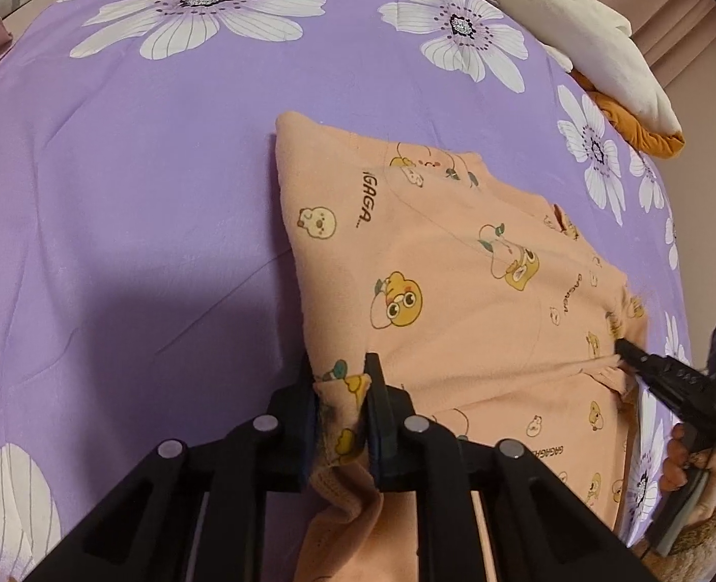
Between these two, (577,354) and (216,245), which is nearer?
(216,245)

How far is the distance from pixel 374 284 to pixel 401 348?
0.027 metres

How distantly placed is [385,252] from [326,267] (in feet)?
0.104

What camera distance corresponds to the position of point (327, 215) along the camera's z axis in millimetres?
102

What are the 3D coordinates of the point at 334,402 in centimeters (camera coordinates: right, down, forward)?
(-0.6, 3.2, 8.6)

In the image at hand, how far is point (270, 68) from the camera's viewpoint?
16.5 centimetres

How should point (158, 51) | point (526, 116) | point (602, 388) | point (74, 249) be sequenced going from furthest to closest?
point (526, 116)
point (602, 388)
point (158, 51)
point (74, 249)

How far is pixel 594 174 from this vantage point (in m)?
0.339

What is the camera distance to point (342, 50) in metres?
0.205

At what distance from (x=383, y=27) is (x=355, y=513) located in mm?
402

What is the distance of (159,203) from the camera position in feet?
0.357

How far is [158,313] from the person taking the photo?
0.317 feet

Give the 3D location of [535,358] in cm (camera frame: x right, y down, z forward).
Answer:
(9.6, 3.6, 14.6)

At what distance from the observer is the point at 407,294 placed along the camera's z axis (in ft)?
0.405

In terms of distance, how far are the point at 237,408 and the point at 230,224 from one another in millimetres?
73

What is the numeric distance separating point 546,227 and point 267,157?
183mm

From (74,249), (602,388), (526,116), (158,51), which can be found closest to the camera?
(74,249)

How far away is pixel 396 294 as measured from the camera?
0.396ft

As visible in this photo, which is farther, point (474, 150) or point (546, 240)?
point (474, 150)

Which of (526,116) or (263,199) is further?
(526,116)

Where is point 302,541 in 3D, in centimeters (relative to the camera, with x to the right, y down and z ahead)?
(-1.9, 9.4, 8.8)

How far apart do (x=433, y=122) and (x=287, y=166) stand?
5.93 inches

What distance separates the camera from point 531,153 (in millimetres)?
264
